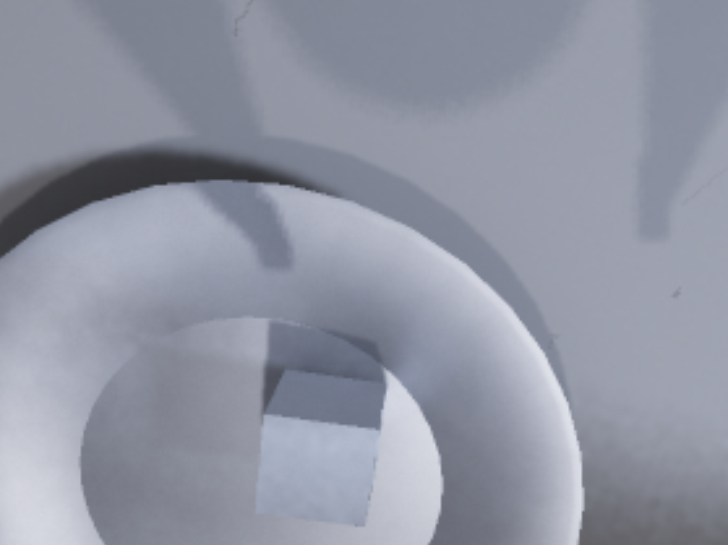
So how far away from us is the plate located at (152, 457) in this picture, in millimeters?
The plate located at (152, 457) sits about 263 mm away.

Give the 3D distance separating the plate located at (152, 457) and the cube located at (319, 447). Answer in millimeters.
My estimate is 63 mm.

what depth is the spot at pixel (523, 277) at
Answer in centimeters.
Looks like 24.0 cm.

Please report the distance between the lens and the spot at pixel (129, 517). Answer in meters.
0.269 m, roughly.

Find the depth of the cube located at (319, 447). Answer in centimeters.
I'd estimate 22.4 cm.

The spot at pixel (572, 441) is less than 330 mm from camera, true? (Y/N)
Y

